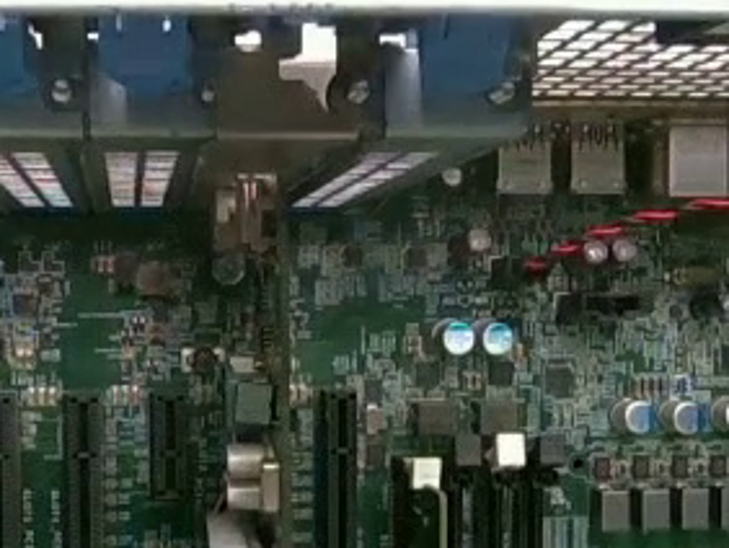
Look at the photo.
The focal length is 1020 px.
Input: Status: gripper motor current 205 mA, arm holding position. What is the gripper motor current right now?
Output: It's 205 mA.
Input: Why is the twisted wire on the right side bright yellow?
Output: The twisted wire on the right is actually red and black, not yellow.
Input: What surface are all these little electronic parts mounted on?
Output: They are mounted on a green circuit board.
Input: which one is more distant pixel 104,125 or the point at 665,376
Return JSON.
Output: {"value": "point at 665,376"}
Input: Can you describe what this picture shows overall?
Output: It shows a close view of the inside of a piece of electronics, probably a computer. A crowded circuit board with dark slots, chips and round capacitors fills most of the view. Along the top are metal brackets, blue parts and a vented panel.
